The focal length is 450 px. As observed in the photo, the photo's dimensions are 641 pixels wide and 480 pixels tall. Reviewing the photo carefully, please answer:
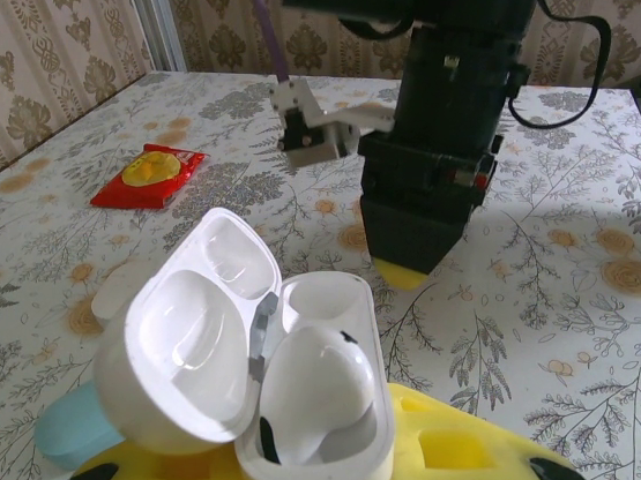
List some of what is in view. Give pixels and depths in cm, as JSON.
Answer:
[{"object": "open case", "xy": [322, 477], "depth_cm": 5.7}]

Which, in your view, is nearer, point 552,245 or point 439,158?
point 439,158

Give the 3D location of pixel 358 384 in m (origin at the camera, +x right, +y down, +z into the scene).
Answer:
(0.006, 0.021, 0.065)

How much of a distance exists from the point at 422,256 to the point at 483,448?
0.187 m

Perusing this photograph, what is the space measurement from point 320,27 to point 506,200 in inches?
16.98

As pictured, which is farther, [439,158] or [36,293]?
[36,293]

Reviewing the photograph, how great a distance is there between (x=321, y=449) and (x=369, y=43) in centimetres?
69.7

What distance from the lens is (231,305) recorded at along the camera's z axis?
0.082 m

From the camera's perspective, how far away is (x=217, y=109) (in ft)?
2.017

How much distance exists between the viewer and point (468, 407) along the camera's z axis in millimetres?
262

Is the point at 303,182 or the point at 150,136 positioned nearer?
the point at 303,182

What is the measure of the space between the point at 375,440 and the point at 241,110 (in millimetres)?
591

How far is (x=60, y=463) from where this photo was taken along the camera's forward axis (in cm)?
24.0

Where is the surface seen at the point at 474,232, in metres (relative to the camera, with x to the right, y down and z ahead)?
(0.129, -0.006, 0.379)

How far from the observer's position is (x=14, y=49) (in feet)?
1.787

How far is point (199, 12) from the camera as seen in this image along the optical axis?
0.730 meters

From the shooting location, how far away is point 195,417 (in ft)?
0.202

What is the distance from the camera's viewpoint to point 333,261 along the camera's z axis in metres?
0.367
